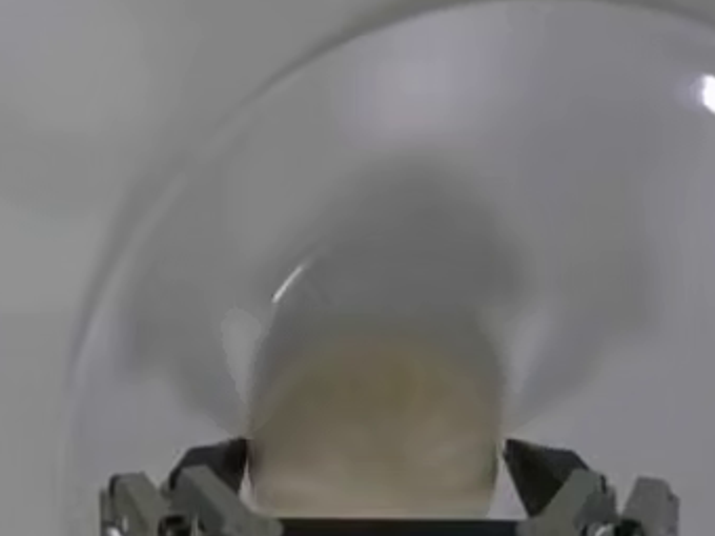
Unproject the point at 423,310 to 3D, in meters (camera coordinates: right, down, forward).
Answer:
(0.023, 0.015, 0.243)

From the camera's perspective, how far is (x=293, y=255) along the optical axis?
238 millimetres

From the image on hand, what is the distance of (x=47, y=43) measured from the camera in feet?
0.799

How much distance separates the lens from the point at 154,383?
0.232 meters

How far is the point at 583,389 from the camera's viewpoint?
245 mm

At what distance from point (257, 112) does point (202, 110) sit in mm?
29

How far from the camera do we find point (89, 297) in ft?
0.792

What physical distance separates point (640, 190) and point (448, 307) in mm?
79

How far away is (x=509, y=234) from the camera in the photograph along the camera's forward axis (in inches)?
9.62

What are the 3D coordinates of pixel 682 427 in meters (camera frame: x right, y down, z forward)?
(0.117, 0.057, 0.246)

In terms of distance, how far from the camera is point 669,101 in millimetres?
241

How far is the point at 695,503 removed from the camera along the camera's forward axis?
246 mm

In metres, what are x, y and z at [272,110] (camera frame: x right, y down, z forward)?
(-0.028, -0.051, 0.225)

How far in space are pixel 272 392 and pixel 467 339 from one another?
7.1 cm

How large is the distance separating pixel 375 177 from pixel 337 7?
0.063 meters

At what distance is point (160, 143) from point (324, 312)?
3.27 inches

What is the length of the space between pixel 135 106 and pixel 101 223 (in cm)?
4.3

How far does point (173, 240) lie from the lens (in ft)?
0.740
